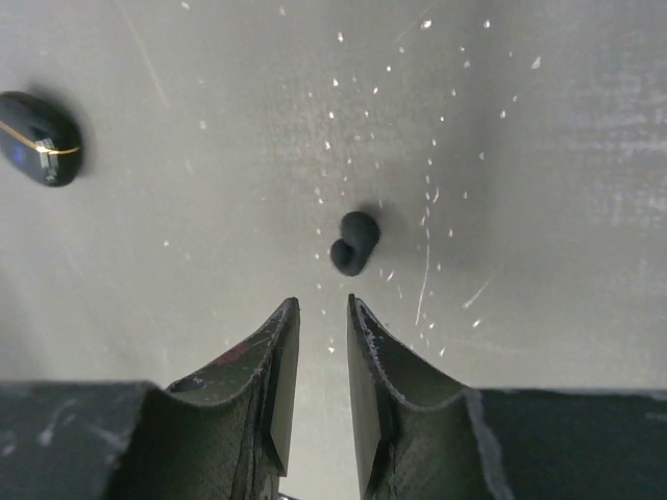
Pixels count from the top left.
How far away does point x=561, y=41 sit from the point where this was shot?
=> 4.6in
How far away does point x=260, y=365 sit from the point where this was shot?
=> 3.4in
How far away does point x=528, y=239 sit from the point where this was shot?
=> 5.7in
